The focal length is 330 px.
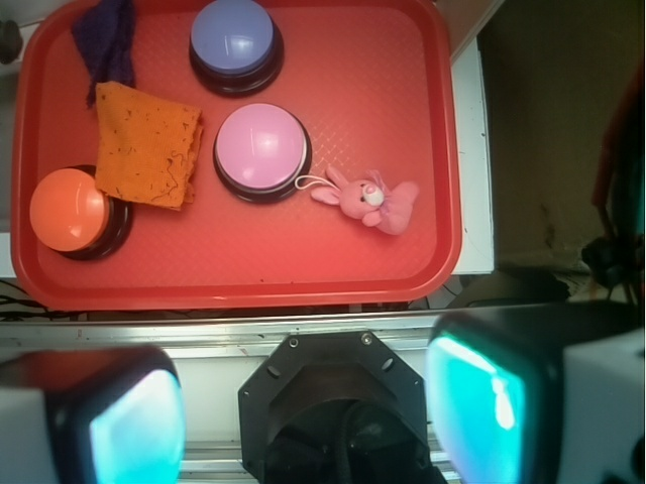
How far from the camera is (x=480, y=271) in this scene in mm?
316

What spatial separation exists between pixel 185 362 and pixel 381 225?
0.684 feet

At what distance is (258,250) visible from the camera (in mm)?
303

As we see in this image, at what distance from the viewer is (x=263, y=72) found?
11.55 inches

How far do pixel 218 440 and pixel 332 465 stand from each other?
13.6cm

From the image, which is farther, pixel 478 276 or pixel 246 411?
pixel 478 276

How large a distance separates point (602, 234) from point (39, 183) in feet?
1.644

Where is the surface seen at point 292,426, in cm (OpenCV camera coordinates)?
(-0.9, 11.2, 20.5)

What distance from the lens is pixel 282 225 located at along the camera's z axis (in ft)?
0.997

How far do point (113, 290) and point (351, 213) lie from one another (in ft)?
0.744

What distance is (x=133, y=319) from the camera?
0.297m

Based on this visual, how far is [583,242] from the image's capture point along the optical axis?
0.901 feet

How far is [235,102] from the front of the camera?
0.306m

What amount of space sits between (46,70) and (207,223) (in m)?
0.231

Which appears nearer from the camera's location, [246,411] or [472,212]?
[246,411]

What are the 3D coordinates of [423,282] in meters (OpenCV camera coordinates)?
(0.105, 0.032, 0.297)

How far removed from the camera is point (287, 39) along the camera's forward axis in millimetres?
309

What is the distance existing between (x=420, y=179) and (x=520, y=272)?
0.139m

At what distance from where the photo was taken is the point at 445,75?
0.299 m

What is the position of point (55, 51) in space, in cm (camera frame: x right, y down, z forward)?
(-25.4, -19.7, 30.5)
